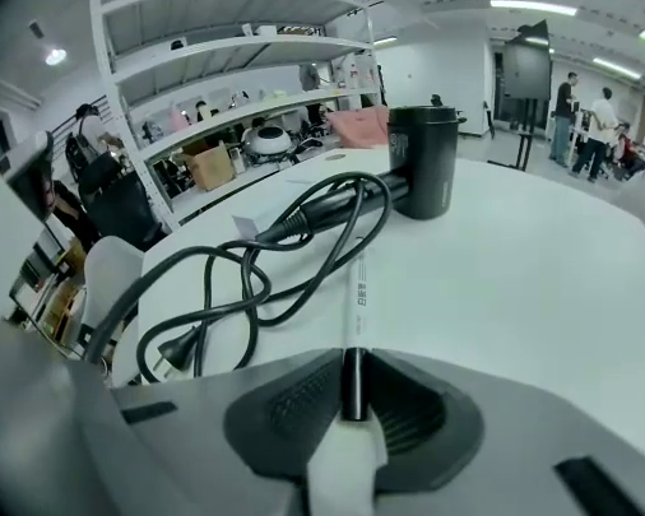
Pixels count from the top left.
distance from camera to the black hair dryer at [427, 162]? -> The image puts the black hair dryer at [427, 162] at a depth of 17.0 centimetres.
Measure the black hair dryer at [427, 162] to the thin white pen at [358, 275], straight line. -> The Euclidean distance from the black hair dryer at [427, 162] to the thin white pen at [358, 275] measures 14.2 centimetres.
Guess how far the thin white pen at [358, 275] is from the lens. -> From the lens, the thin white pen at [358, 275] is about 16.2 centimetres away.
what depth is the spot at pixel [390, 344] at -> The camera sees the spot at pixel [390, 344] at a depth of 12.3 centimetres.
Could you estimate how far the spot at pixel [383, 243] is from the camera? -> From where the picture was taken, the spot at pixel [383, 243] is about 19.8 centimetres away.
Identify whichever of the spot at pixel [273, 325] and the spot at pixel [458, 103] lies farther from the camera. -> Of the spot at pixel [273, 325] and the spot at pixel [458, 103], the more remote from the camera is the spot at pixel [458, 103].
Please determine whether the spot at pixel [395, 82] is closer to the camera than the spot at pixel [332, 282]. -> no
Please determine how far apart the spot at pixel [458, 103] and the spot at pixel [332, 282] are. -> The real-world distance between the spot at pixel [458, 103] and the spot at pixel [332, 282] is approximately 559.2 centimetres.
